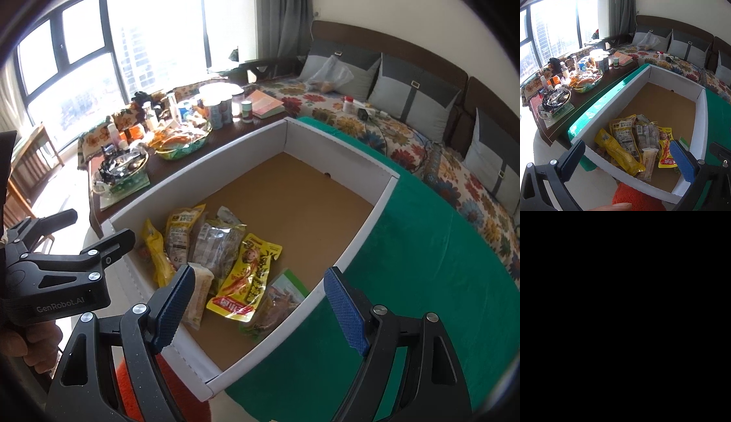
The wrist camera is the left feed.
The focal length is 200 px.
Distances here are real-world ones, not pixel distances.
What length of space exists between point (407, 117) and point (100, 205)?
1.562m

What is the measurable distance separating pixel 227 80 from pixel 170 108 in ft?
2.023

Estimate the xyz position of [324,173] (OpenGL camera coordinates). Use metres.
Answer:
(0.166, 0.103, -0.473)

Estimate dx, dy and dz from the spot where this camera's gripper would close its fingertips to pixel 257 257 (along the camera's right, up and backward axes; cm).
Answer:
(-0.1, -3.2, -18.7)

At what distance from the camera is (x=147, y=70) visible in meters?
1.954

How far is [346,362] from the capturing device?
0.223 m

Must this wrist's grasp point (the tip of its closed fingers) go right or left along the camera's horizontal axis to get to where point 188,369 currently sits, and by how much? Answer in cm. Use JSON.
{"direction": "left", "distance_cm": 7.3}

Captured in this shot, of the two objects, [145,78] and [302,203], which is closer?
[302,203]

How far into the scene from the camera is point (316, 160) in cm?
46.7

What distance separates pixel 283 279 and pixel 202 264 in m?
0.125

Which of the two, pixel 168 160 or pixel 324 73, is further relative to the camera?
pixel 324 73

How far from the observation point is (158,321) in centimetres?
6.9

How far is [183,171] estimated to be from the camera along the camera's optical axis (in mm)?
348

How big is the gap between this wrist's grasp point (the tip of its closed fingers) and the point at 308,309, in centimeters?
11.0

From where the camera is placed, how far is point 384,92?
90.0 cm

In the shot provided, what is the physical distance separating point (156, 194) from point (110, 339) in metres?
0.306

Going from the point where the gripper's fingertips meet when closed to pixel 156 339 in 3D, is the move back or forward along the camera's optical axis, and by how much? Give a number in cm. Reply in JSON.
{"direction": "back", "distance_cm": 6.7}

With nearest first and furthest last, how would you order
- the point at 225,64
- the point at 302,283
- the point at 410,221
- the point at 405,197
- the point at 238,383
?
the point at 238,383, the point at 302,283, the point at 410,221, the point at 405,197, the point at 225,64

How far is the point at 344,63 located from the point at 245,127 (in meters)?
0.915

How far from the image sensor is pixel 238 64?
47.76 inches

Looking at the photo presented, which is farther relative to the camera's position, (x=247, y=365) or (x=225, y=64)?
(x=225, y=64)

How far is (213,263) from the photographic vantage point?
11.11 inches

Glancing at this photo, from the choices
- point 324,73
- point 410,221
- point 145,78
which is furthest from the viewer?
point 145,78

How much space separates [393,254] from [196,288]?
37.0cm

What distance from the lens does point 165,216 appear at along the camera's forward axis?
37.0 centimetres

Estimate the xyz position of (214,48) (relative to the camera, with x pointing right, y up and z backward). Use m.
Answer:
(-0.646, 2.513, -2.193)

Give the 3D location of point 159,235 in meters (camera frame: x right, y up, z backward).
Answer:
(-0.168, -0.036, -0.317)
